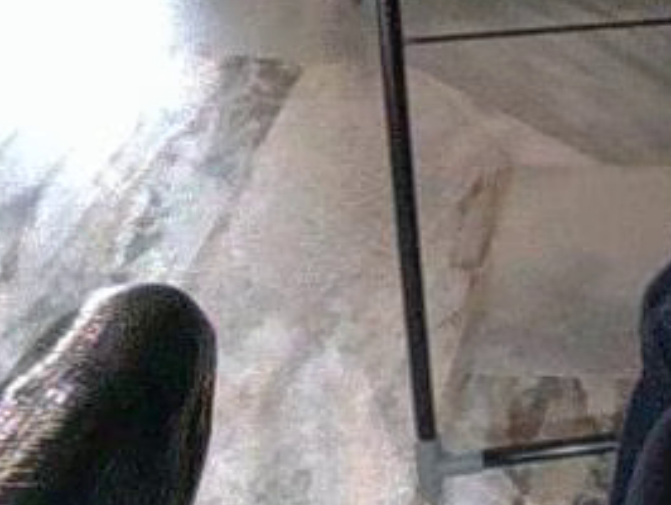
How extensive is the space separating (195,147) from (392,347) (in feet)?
1.18

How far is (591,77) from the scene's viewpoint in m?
1.18

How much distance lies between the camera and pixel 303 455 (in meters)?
0.88

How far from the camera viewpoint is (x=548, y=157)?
42.98 inches

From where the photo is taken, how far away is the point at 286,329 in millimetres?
974

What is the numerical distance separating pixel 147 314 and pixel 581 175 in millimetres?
1017

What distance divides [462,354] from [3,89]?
66.9 cm

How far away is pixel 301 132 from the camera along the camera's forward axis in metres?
1.17

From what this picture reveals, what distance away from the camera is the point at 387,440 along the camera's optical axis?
87.8cm

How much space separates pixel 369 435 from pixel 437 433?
0.06 meters

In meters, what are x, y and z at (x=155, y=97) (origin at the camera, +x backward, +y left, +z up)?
(-1.230, 0.204, 0.179)

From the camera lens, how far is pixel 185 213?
1.09m

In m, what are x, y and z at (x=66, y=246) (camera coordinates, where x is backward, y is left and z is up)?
(-1.076, 0.266, 0.005)

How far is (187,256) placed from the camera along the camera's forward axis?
1.05 meters

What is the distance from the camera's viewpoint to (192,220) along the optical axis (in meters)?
1.08

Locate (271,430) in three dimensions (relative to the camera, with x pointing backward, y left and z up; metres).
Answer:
(-0.897, 0.053, -0.155)
